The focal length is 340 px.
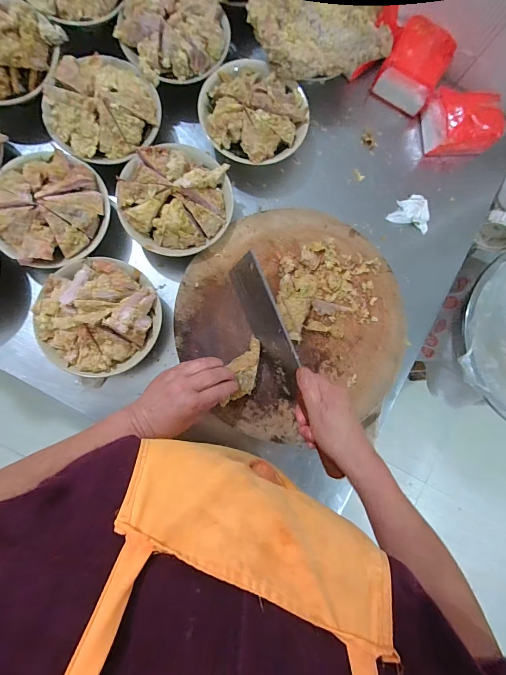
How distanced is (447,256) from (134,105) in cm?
53.7

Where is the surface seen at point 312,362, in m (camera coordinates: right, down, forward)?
(0.089, 0.038, 0.504)

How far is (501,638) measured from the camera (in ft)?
4.924

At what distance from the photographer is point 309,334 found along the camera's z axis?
509 millimetres

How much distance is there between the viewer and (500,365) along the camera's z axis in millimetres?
635

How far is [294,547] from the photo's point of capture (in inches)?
8.82

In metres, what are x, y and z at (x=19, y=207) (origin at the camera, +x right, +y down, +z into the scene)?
(-0.302, -0.168, 0.439)

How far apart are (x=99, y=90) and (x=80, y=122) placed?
51 millimetres

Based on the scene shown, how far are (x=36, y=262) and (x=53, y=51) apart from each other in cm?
31.2

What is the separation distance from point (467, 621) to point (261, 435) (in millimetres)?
279

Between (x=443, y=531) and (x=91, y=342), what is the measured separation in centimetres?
174.0

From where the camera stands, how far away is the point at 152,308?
1.553 ft

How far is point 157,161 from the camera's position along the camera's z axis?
47.6 cm

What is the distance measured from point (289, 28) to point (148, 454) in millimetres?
594

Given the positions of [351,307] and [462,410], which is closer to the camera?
[351,307]

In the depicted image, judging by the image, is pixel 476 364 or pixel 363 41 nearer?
pixel 363 41

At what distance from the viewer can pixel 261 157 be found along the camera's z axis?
19.65 inches

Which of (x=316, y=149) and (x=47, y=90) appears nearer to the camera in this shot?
(x=47, y=90)

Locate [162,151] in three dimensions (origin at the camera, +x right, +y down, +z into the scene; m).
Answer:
(-0.127, -0.261, 0.476)

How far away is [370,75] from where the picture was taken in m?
0.603

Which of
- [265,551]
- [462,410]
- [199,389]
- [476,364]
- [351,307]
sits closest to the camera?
[265,551]

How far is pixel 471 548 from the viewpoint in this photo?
1537 millimetres

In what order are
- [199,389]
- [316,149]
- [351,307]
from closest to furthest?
[199,389] → [351,307] → [316,149]
